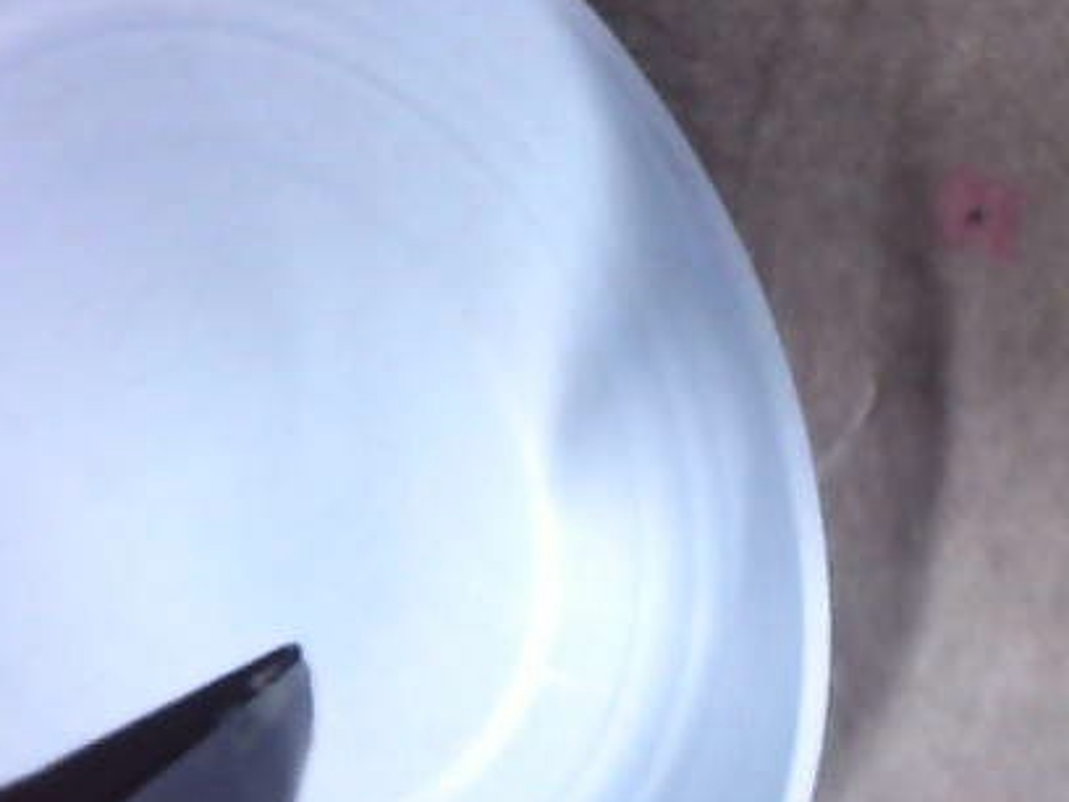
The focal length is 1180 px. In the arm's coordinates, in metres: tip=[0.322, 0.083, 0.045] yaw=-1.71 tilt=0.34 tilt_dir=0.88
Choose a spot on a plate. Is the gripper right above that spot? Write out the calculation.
Plate: at (310, 297)
Going straight down, the gripper lands at: (777, 595)
Error right in the image ≈ -0.072 m
Error up in the image ≈ 0.039 m
Image right, in the arm's axes = (cos(yaw), sin(yaw)) = (cos(-1.71), sin(-1.71)) = (-0.139, -0.990)
Image up, in the arm's axes = (-sin(yaw), cos(yaw)) = (0.990, -0.139)
Move = error right × image right + error up × image up = -0.072 × (-0.139, -0.990) + 0.039 × (0.990, -0.139) = (0.049, 0.066) m
Goal = tip + move = (0.322, 0.083) + (0.049, 0.066) = (0.371, 0.149) m
Distance to move = √(0.049² + 0.066²) = 0.082 m
Lined up (within 0.02 m)? 0.082 ≥ 0.02, so no
